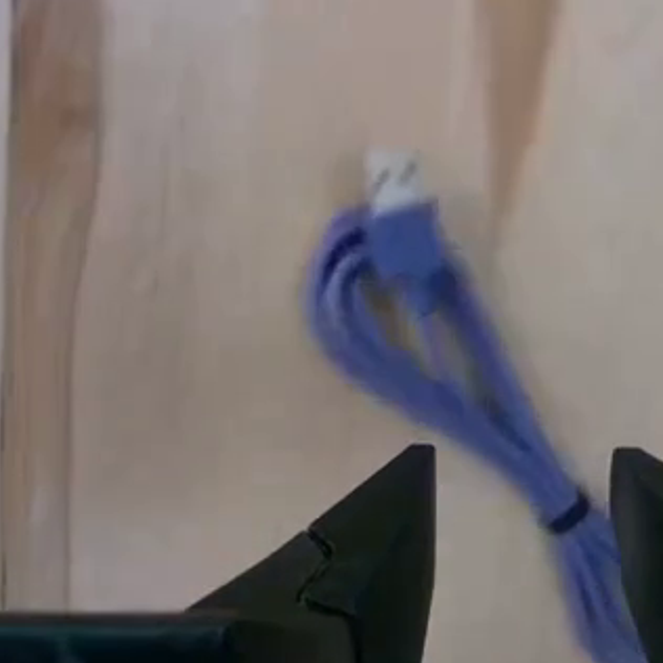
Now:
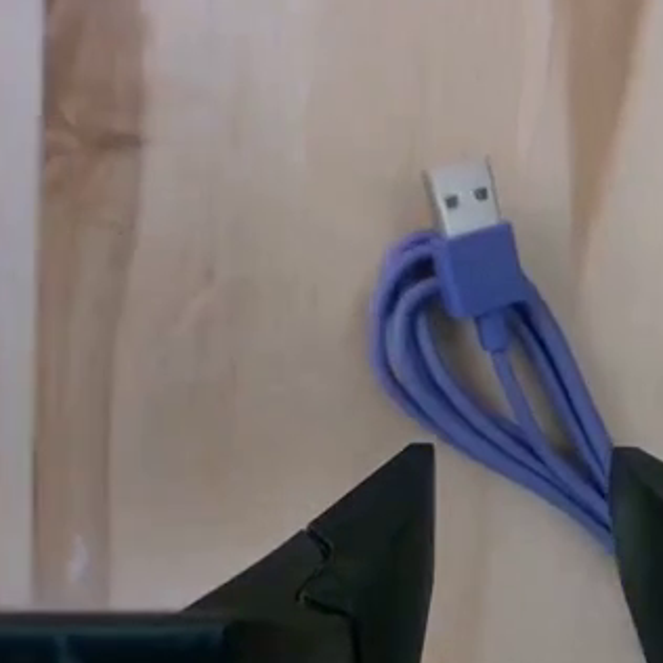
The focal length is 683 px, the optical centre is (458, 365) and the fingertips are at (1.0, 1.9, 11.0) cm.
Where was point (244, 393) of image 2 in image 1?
[196, 356]
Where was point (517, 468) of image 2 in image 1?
[450, 430]
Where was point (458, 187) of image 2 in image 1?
[389, 162]
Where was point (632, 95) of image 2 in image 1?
[545, 92]
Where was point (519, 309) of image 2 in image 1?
[444, 280]
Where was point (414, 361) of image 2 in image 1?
[350, 327]
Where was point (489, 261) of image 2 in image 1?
[417, 235]
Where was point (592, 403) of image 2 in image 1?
[514, 367]
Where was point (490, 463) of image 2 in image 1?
[426, 424]
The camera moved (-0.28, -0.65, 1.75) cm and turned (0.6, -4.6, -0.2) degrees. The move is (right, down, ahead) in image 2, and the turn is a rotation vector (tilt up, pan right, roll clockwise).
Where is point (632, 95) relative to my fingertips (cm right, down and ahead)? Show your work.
Match in image 1: (545, 92)
Lens distortion: small
Corrected for the turn = (545, 92) rotated by (-0.6, 4.6, 0.2) degrees = (602, 97)
Parallax in x = 602 - 632 = -30 px
Pixels from centre = 602 - 458 = 144 px
Depth = (focal length × move right - pixels from centre × move ahead) / parallax = (683 × (-0.28) - 144 × 1.75) / (-30) = (-191.24 - 252) / (-30) = -443.24 / (-30) = 14.8 cm
Right of the camera = (x - centre x) × depth / focal length = (632 - 458) × 14.8 / 683 = 3.8 cm
Down from the camera = (y - centre y) × depth / focal length = (95 - 365) × 14.8 / 683 = -5.9 cm
Offset = (right, down, depth) - fingertips = (3.8, -5.9, 14.8) - (1.0, 1.9, 11.0) = (2.8, -7.8, 3.8) cm
If I closed now, would that point be between the fingertips? no
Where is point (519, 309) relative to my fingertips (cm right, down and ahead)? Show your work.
Match in image 1: (444, 280)
Lens distortion: small
Corrected for the turn = (444, 280) rotated by (-0.6, 4.6, 0.2) degrees = (499, 287)
Parallax in y = 287 - 309 = -22 px
Pixels from centre = 287 - 365 = -78 px
Depth = (focal length × move down - pixels from centre × move ahead) / parallax = (683 × (-0.65) - (-78) × 1.75) / (-22) = (-443.95 - (-136.5)) / (-22) = -307.45 / (-22) = 14.0 cm
Right of the camera = (x - centre x) × depth / focal length = (519 - 458) × 14.0 / 683 = 1.3 cm
Down from the camera = (y - centre y) × depth / focal length = (309 - 365) × 14.0 / 683 = -1.1 cm
Offset = (right, down, depth) - fingertips = (1.3, -1.1, 14.0) - (1.0, 1.9, 11.0) = (0.3, -3.0, 3.0) cm
If I closed now, would that point be between the fingertips? no
